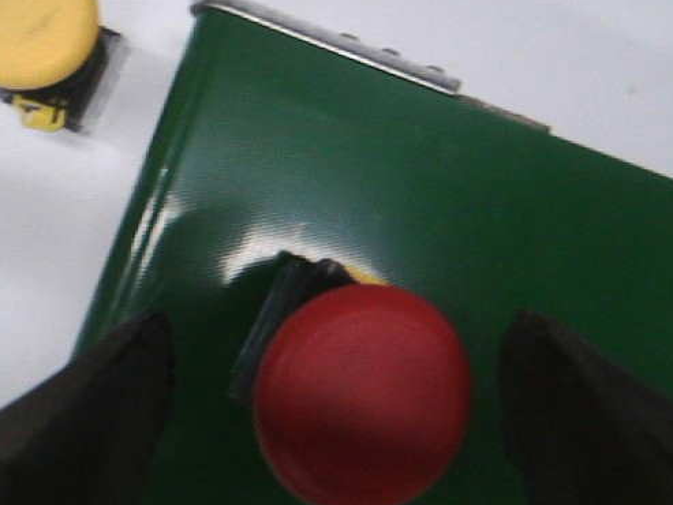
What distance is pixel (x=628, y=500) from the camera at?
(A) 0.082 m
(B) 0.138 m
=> (A)
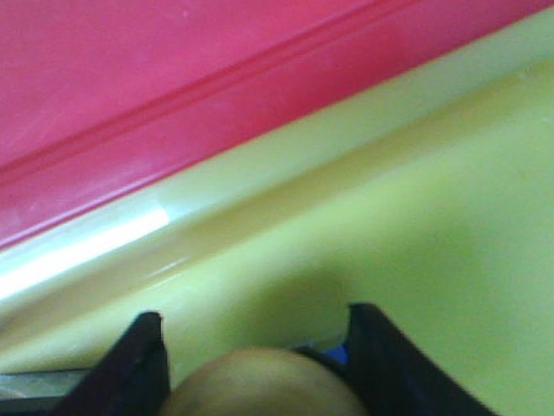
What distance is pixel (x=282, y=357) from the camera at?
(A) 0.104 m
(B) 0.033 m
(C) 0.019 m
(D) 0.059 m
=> (A)
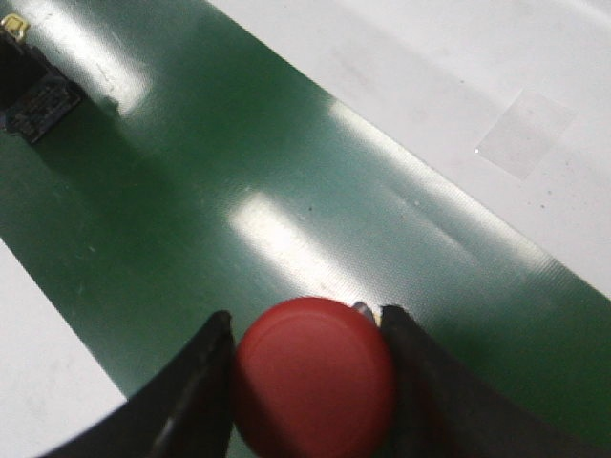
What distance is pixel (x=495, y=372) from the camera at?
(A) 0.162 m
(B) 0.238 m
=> (A)
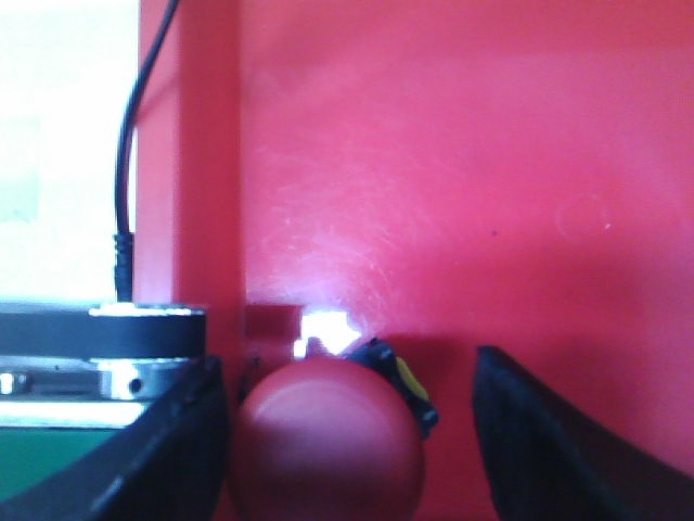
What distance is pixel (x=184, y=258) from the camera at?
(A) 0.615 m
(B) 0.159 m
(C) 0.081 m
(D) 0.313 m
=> (B)
